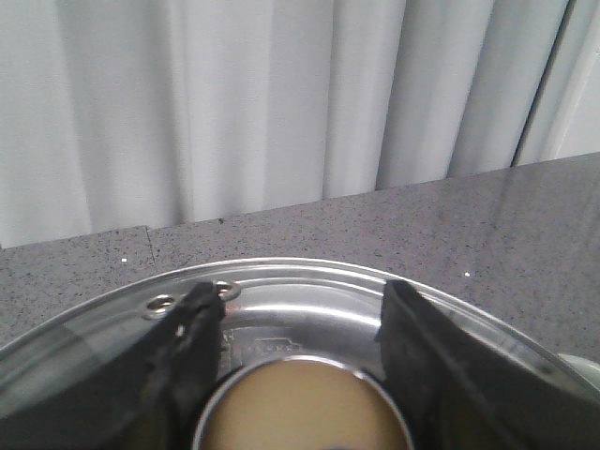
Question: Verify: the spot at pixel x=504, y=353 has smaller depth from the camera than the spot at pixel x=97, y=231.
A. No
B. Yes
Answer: B

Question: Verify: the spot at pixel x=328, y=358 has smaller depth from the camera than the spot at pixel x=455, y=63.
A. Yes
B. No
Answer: A

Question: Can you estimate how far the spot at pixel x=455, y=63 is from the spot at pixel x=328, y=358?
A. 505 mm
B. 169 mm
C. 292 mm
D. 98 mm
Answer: A

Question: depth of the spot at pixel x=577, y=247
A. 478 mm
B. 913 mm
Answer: A

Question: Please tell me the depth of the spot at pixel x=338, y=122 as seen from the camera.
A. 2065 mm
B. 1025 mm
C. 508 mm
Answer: C

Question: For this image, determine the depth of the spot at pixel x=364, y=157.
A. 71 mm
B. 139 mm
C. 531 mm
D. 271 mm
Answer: C

